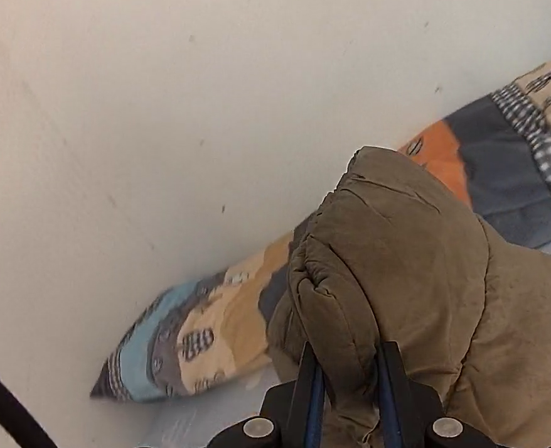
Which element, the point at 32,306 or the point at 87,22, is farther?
the point at 87,22

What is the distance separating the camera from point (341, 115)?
991mm

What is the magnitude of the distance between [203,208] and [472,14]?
0.990 meters

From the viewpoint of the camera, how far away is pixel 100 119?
121.4 centimetres

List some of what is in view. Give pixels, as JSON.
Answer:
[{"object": "hood", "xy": [352, 271]}]

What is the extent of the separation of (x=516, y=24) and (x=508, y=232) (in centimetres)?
60.9

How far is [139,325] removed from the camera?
1.124 m

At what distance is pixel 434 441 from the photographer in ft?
0.214

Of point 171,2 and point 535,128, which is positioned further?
point 171,2

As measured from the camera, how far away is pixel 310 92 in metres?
0.986

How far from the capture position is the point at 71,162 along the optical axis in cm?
129.5

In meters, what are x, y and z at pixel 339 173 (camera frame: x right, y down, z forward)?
(0.177, -0.144, 1.068)

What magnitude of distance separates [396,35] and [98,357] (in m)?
1.199

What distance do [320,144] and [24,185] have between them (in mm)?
978

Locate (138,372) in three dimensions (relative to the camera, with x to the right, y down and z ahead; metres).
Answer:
(-0.385, 0.386, 0.944)

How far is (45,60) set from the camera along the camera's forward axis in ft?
3.755

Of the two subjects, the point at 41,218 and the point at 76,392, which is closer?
the point at 76,392

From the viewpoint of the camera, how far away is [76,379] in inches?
36.29
